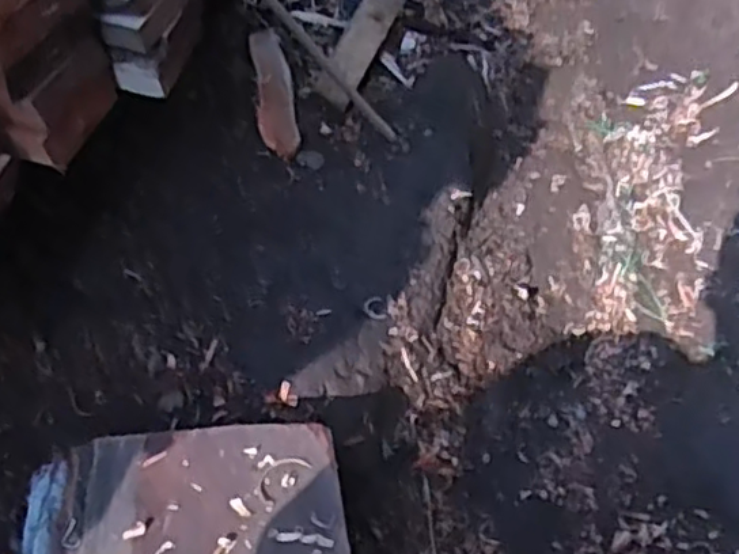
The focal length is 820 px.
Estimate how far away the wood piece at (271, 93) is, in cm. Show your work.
Edge pixels: (263, 29), (282, 158)
Real size ≈ 19.2 cm
Apparent size = √((282 - 263)² + (158 - 29)²) = 130 px
Distance = focal length · real size / apparent size = 820 · 19.2 / 130 = 121.1 cm
